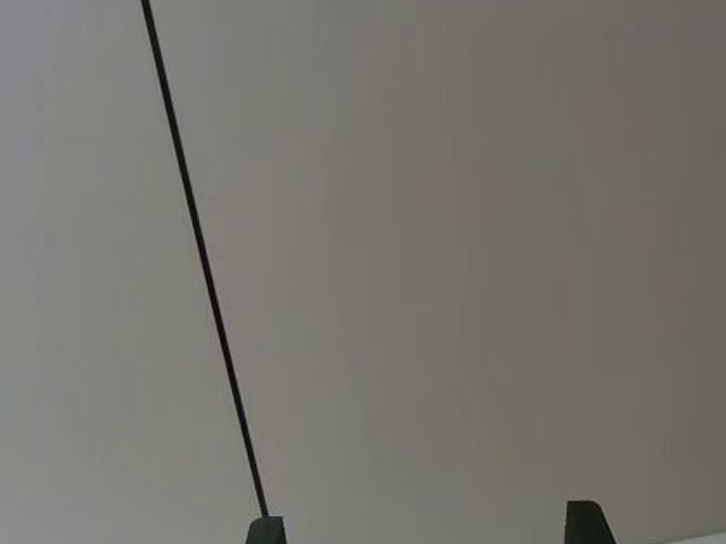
What's the range from the camera to the spot at pixel (395, 489)? I need it in inches. Reply in plain English.
Answer: Looks like 17.7in.
How far apart, point to point, are the spot at pixel (536, 18) and the spot at pixel (395, 489)? I need it in inches. Reply in plain English.
Answer: Just about 12.0in.
Between the spot at pixel (551, 382) and the wall near (553, 224), how far is it? I need it in inches. Reply in plain English.
Answer: They're about 4.1in apart.
How far away from the viewer does the wall near (553, 224) sit? I need it in inches. Reply in plain English.
Answer: Roughly 16.4in.
Distance of the spot at pixel (551, 382) from the lens? I need it in inches. Reply in plain English.
Answer: I'd say 17.2in.
Let me know the depth of the spot at pixel (262, 284). I need it in inches. Reply in plain English.
Answer: I'd estimate 16.5in.
